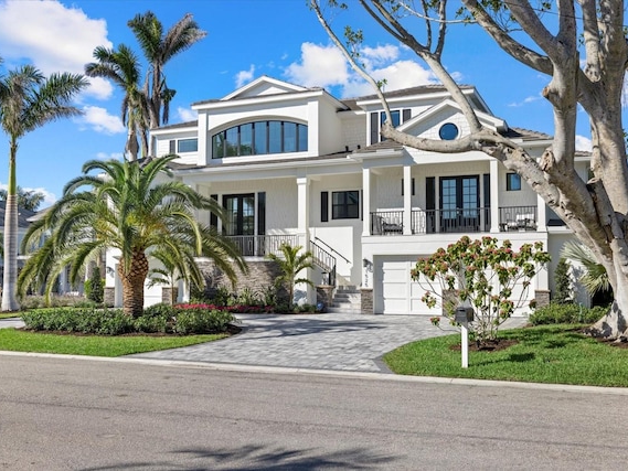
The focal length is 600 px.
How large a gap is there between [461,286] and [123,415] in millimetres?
7473

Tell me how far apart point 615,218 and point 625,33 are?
3942 mm

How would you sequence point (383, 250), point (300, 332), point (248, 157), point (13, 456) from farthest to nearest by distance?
1. point (248, 157)
2. point (383, 250)
3. point (300, 332)
4. point (13, 456)

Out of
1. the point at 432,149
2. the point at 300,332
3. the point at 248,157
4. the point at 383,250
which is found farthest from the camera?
the point at 248,157

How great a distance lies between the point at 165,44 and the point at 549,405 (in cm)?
3087

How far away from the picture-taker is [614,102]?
1187 cm

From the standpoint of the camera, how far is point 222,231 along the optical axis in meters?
26.6

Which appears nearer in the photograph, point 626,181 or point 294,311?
point 626,181

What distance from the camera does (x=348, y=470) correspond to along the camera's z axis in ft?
17.3

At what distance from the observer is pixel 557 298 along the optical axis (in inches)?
773

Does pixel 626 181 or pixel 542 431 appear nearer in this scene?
pixel 542 431

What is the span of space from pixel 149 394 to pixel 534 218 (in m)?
16.5

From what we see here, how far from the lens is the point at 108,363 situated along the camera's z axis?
1224cm

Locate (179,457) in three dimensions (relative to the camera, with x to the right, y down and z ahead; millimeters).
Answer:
(-1267, 2088, 5681)

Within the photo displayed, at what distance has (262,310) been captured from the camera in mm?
22974

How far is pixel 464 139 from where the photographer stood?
11.5m

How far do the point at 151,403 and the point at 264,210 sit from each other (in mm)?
18540

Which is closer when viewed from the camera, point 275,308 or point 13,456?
point 13,456

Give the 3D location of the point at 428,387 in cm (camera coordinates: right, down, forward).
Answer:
(180, 239, 944)

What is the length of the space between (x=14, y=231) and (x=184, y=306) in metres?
8.82

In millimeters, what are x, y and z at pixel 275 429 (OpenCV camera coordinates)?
(-429, 2161, 6704)

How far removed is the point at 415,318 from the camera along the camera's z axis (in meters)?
20.5

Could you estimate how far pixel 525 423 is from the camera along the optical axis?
7.00 m
